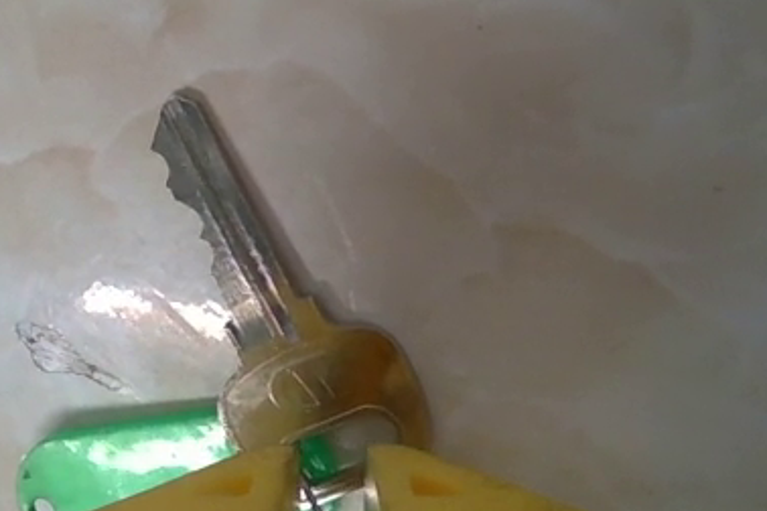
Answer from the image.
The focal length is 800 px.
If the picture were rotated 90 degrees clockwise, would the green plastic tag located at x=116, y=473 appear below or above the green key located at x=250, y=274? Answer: above
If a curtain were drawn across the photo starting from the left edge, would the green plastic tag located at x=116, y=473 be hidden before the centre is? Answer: yes
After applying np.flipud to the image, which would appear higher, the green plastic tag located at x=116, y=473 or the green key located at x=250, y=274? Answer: the green plastic tag
